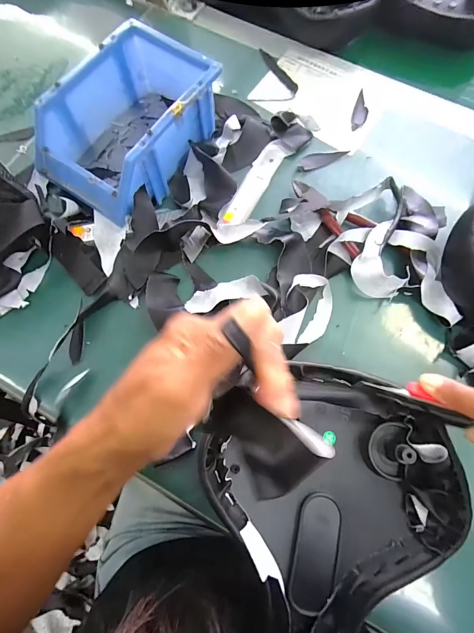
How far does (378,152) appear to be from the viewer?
1.283ft

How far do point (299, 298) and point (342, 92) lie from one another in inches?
11.11

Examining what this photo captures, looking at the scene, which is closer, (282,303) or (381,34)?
(282,303)

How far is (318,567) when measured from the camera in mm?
235

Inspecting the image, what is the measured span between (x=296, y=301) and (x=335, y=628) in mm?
246

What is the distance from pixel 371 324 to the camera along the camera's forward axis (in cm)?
33.3

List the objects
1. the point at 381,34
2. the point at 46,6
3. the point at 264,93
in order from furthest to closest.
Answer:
the point at 46,6 → the point at 381,34 → the point at 264,93

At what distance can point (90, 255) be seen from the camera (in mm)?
343

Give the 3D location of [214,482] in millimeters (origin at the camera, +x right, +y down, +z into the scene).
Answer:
(-16, 116, 233)

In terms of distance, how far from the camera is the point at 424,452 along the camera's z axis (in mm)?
227

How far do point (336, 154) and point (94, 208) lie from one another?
27.9 centimetres

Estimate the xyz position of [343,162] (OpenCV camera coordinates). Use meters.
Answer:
(0.125, -0.180, 0.391)

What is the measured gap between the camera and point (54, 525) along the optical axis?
0.604ft

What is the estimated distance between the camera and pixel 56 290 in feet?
1.116

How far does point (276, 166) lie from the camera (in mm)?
380

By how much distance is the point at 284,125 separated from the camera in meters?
0.387

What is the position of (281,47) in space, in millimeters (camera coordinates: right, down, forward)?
(60, -359, 446)

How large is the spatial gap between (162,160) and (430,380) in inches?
12.02

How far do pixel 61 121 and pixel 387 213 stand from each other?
1.161ft

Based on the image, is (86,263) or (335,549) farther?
(86,263)

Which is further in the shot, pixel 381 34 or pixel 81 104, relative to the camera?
pixel 381 34

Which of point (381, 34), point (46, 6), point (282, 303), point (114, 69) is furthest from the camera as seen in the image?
point (46, 6)

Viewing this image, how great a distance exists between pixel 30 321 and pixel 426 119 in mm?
506
